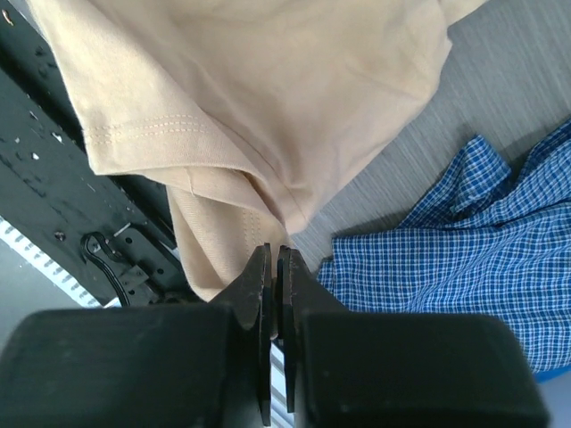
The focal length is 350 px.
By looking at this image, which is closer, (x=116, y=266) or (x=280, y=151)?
(x=280, y=151)

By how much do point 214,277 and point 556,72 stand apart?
28.4cm

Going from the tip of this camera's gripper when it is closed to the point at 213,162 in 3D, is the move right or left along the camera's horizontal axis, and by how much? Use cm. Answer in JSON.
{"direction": "left", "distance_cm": 3.0}

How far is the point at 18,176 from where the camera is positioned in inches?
11.65

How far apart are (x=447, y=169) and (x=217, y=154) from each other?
205 mm

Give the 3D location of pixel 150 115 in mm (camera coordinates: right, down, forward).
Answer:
(-62, -44, 157)

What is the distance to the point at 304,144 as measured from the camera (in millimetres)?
261

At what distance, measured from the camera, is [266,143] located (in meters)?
0.253

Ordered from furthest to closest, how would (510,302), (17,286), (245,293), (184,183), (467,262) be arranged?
(17,286) > (510,302) > (467,262) > (184,183) > (245,293)

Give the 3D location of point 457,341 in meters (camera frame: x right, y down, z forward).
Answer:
(0.016, 0.012, 0.033)

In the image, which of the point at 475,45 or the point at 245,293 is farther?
the point at 475,45

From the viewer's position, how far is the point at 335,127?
0.850 feet

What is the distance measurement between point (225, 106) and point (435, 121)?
16.2 centimetres

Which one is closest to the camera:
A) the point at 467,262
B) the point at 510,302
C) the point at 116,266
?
the point at 467,262

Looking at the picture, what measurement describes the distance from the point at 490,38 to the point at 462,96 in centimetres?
4.2

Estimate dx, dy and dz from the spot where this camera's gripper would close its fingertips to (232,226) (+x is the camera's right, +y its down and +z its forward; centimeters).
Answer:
(-2.3, -1.2, 1.4)

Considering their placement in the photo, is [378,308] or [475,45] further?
[378,308]

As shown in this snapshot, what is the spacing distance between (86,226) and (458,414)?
13.62 inches

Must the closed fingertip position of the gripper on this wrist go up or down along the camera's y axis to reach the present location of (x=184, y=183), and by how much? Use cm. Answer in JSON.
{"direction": "up", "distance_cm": 3.2}

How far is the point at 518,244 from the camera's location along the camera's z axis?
0.280 meters

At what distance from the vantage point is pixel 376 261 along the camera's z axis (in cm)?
29.2

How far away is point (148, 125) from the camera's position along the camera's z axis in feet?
0.515

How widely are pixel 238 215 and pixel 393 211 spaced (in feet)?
0.593

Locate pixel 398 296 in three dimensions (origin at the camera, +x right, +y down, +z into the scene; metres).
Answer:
(0.091, 0.068, 0.286)

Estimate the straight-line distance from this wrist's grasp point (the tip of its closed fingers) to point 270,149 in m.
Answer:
0.123

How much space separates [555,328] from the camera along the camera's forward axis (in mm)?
291

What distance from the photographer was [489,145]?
10.16 inches
